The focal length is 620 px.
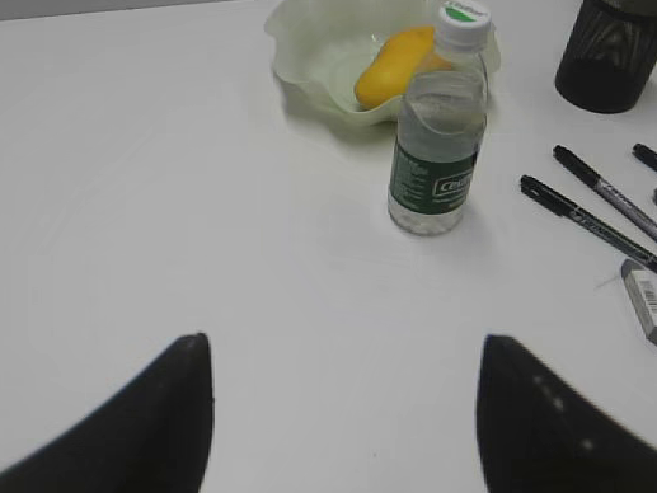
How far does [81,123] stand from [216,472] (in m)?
0.330

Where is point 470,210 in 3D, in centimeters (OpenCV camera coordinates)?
(11.1, -2.8, 48.6)

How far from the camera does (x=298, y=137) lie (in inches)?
21.05

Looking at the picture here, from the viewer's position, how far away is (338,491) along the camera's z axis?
34.7 cm

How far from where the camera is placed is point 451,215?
455mm

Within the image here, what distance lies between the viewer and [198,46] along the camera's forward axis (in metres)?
0.619

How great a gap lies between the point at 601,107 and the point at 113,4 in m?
0.501

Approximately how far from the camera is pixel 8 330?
1.321ft

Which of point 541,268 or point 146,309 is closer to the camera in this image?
point 146,309

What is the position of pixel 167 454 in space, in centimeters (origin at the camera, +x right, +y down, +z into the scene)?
(-2.4, 3.1, 9.5)

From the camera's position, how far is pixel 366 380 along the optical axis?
38.8cm

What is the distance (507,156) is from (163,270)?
0.975 ft

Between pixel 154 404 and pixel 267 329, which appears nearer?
pixel 154 404

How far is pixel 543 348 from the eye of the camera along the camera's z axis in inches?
16.08

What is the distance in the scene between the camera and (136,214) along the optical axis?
1.541 ft

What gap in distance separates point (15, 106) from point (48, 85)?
1.44 inches

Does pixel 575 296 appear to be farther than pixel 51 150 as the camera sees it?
No

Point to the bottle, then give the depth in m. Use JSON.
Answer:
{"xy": [437, 146], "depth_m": 0.400}
